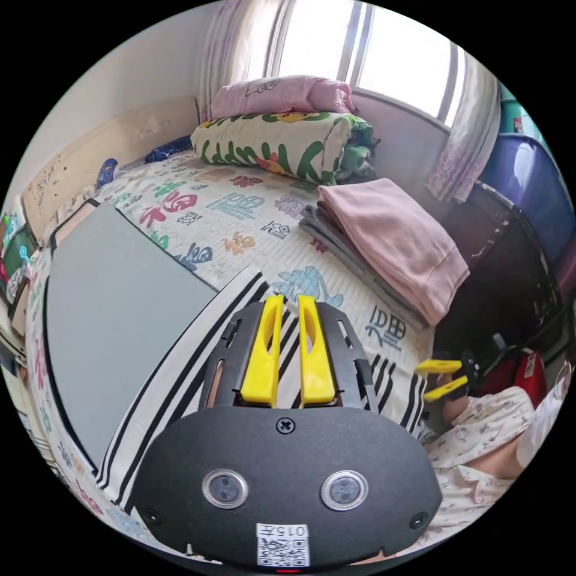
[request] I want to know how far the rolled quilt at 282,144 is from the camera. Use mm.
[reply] around 654 millimeters
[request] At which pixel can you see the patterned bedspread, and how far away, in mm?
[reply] 240,222, 541 millimeters
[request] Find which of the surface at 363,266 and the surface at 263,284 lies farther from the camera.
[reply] the surface at 363,266
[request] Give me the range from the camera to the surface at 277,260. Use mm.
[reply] around 461 millimeters
